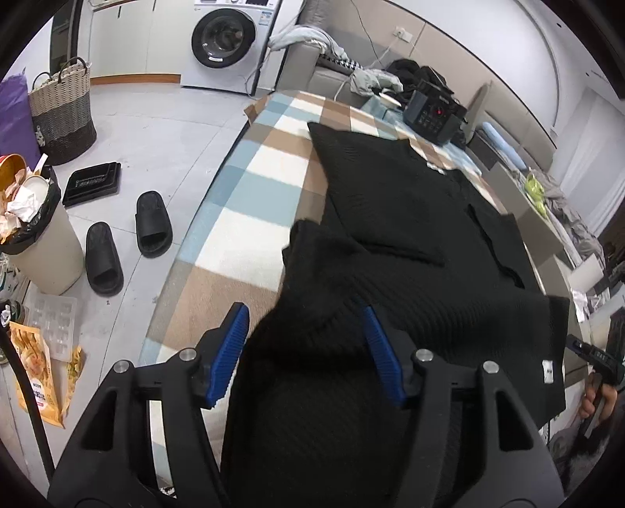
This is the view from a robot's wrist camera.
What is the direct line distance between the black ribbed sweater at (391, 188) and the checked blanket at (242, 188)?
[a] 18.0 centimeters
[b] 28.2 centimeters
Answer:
a
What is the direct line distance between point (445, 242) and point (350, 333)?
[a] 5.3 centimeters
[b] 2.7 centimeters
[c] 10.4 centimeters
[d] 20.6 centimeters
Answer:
d
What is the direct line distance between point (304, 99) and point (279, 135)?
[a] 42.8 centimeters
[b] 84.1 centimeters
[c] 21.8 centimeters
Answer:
c
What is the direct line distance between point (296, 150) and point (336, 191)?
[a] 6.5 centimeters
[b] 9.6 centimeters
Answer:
b
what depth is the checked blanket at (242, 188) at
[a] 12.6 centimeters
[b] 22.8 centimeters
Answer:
b
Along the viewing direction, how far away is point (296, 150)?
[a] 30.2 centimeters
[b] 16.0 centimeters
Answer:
a
